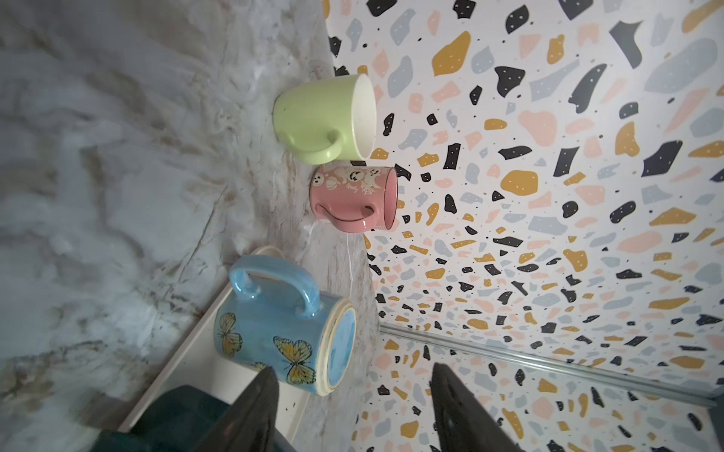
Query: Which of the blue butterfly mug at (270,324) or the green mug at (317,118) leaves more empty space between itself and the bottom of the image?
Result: the green mug
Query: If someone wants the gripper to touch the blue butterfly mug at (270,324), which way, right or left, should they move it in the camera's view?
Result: left
